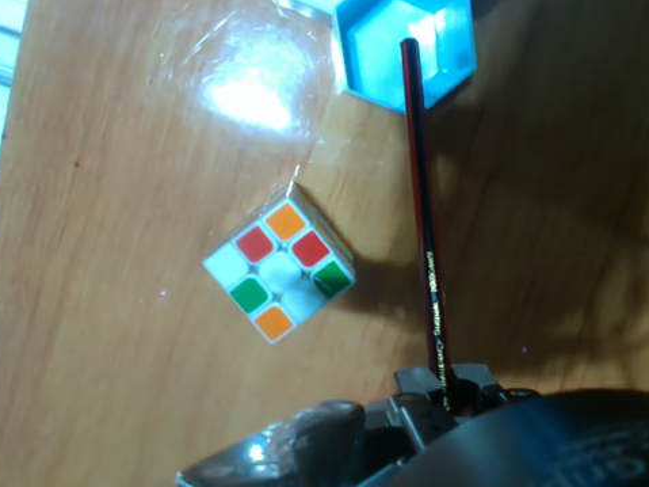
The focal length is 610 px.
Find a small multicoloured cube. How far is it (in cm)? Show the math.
Position in the image: (282, 265)
Edge pixels: (247, 222), (320, 308)
Apparent size = sqrt((320 - 247)^2 + (308 - 222)^2) = 113 px
Actual size: about 5.6 cm
Depth = focal length * actual size / apparent size = 610 * 5.6 / 113 = 30.2 cm
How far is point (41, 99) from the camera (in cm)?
33.5
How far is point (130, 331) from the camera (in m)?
0.366
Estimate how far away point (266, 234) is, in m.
0.296
